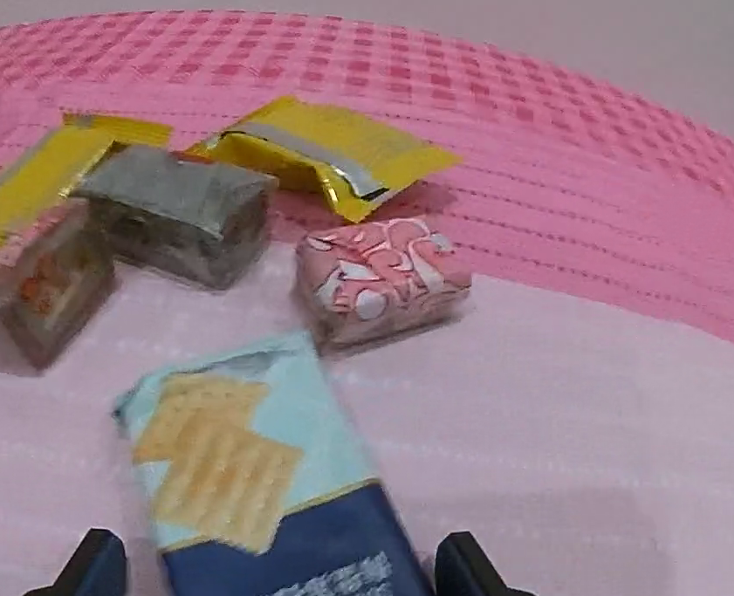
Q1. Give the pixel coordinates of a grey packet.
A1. x=175, y=213

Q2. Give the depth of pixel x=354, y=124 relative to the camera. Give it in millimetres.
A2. 222

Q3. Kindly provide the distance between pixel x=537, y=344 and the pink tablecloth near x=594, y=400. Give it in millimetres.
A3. 27

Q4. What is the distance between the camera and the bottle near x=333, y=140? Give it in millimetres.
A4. no bottle visible

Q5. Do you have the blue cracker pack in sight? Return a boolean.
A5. true

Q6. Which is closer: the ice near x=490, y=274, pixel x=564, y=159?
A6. no ice visible

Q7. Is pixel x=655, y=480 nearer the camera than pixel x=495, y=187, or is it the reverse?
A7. pixel x=655, y=480

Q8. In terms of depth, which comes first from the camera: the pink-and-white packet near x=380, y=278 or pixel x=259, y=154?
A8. pink-and-white packet near x=380, y=278

